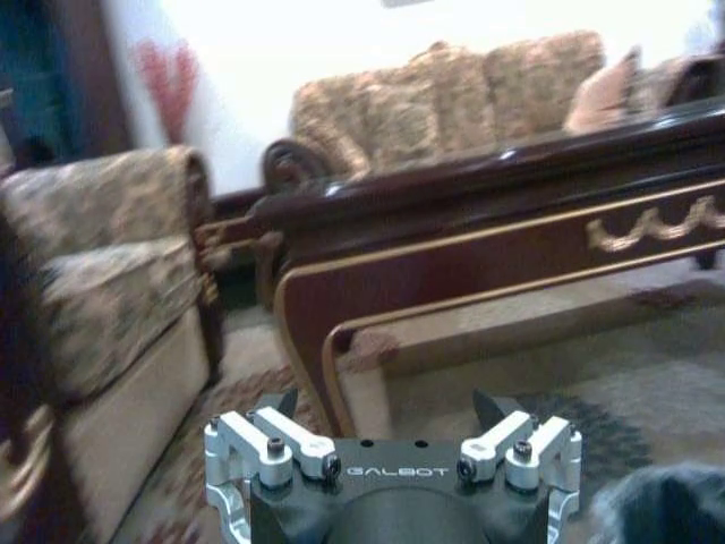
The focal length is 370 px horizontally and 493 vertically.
Q: camera to the table at (511, 227) distance pls
Answer in a sentence.
A: Relative to the camera, the table at (511, 227) sits at a depth of 0.685 m.
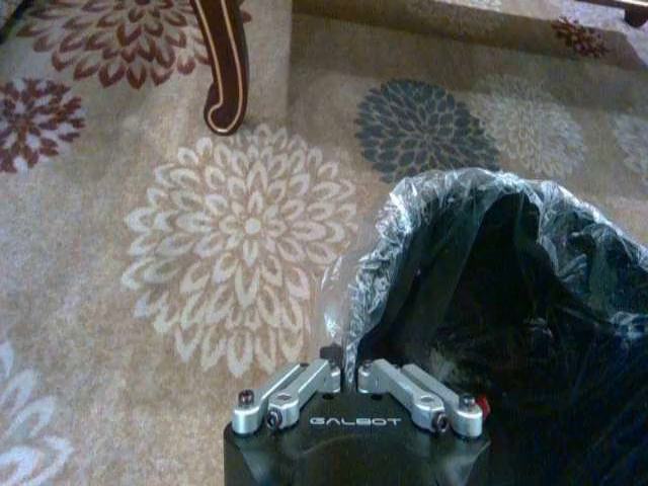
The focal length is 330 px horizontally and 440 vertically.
Q: camera to point (223, 93) distance pls
Answer in a sentence.
A: Relative to the camera, point (223, 93) sits at a depth of 0.654 m.
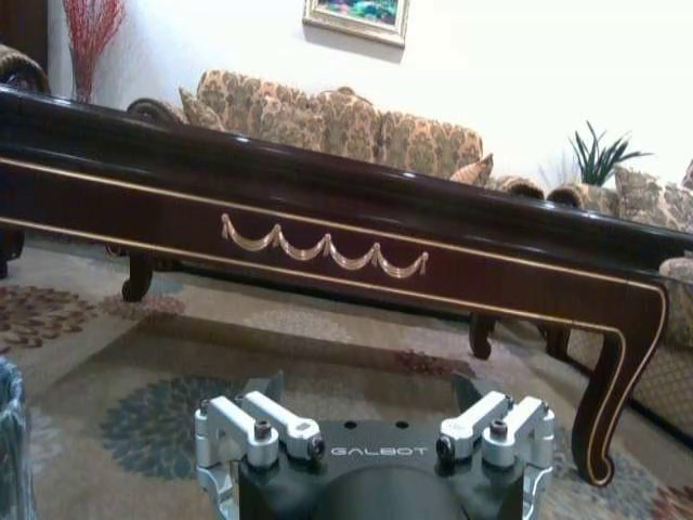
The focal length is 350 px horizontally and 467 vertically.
Q: camera to point (519, 152) distance pls
Answer in a sentence.
A: Relative to the camera, point (519, 152) sits at a depth of 2.804 m.
